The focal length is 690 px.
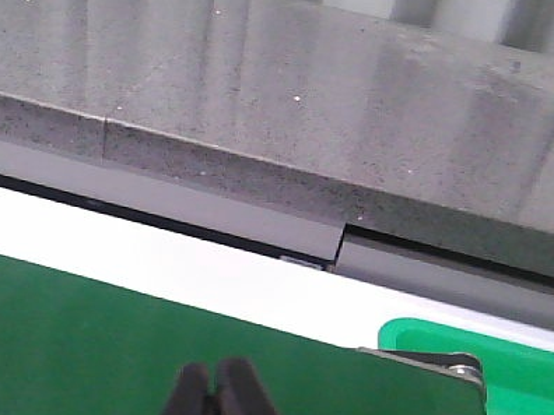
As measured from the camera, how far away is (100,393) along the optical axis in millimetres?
350

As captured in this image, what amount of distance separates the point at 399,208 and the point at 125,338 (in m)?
0.274

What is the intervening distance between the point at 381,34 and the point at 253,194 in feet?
1.673

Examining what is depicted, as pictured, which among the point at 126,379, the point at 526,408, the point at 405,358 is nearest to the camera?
the point at 126,379

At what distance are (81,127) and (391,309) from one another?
11.99 inches

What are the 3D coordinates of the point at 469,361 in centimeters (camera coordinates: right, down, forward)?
(11.9, 9.6, 44.2)

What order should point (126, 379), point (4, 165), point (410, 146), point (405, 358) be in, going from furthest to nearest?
point (410, 146) > point (4, 165) > point (405, 358) > point (126, 379)

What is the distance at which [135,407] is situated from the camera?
0.347 meters

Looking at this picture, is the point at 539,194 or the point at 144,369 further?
the point at 539,194

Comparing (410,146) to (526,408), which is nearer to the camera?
(526,408)

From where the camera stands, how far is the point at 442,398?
15.96 inches

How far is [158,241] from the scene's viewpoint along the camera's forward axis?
1.970 feet

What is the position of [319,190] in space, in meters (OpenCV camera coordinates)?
(0.035, -0.014, 0.578)

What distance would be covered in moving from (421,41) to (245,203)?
1.733 ft

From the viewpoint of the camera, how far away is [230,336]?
41.0 cm

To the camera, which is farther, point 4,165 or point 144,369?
point 4,165

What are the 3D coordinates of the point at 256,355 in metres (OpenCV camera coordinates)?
(-0.012, 0.087, 0.401)

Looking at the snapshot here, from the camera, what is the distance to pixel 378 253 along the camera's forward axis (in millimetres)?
613

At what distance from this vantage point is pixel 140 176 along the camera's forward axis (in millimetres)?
602

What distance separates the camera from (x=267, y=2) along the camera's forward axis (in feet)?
3.400

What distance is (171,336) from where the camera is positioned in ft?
1.308

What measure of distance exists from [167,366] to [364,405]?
0.112 m

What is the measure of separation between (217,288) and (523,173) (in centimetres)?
30.9
